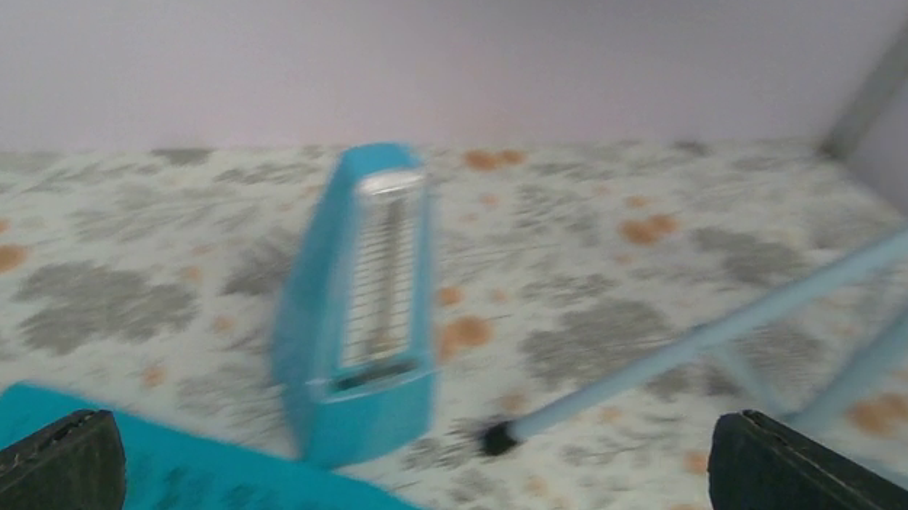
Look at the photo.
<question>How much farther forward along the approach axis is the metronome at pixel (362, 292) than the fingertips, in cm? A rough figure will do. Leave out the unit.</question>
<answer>22</answer>
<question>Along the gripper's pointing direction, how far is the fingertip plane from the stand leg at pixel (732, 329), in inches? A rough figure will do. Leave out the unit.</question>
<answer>9</answer>
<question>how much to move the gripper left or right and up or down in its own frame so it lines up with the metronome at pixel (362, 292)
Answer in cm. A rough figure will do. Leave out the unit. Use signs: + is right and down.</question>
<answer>[-3, 11]</answer>
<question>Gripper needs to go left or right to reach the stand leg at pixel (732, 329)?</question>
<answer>right</answer>
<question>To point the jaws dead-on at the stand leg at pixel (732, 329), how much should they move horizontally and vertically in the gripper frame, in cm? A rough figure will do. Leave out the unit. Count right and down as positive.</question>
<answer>[18, 13]</answer>
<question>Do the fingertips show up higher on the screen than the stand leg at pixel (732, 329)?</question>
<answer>no</answer>
